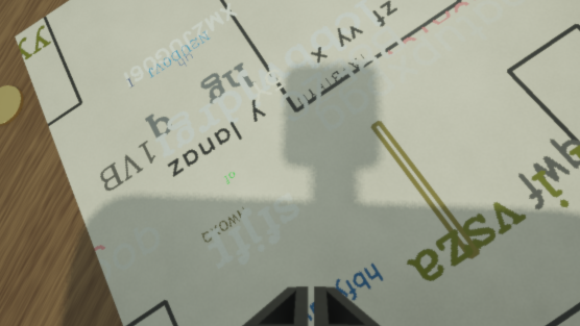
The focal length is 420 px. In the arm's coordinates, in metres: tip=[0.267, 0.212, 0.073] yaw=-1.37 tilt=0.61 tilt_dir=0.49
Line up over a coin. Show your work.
Coin: at (3, 105)
Going straight down, the gripper lands at: (345, 290)
Offset right in the picture ≈ -0.146 m
Offset up in the picture ≈ 0.074 m
Picture right, in the arm's axes = (cos(yaw), sin(yaw)) = (cos(-1.37), sin(-1.37)) = (0.199, -0.980)
Picture up, in the arm's axes = (-sin(yaw), cos(yaw)) = (0.980, 0.199)
Move = offset right · picture right + offset up · picture up = -0.146 · (0.199, -0.980) + 0.074 · (0.980, 0.199) = (0.043, 0.158) m
New position = tip + move = (0.267, 0.212) + (0.043, 0.158) = (0.310, 0.370) m
Length of the move = √(0.043² + 0.158²) = 0.164 m
Lined up before moving (within 0.02 m)? 0.164 ≥ 0.02, so no
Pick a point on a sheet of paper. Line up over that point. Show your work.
Sheet of paper: at (362, 124)
Going straight down, the gripper lands at: (345, 290)
Offset right in the picture ≈ 0.008 m
Offset up in the picture ≈ 0.054 m
Picture right, in the arm's axes = (cos(yaw), sin(yaw)) = (cos(-1.37), sin(-1.37)) = (0.199, -0.980)
Picture up, in the arm's axes = (-sin(yaw), cos(yaw)) = (0.980, 0.199)
Move = offset right · picture right + offset up · picture up = 0.008 · (0.199, -0.980) + 0.054 · (0.980, 0.199) = (0.055, 0.003) m
New position = tip + move = (0.267, 0.212) + (0.055, 0.003) = (0.322, 0.215) m
Length of the move = √(0.055² + 0.003²) = 0.055 m
Lined up before moving (within 0.02 m)? 0.055 ≥ 0.02, so no
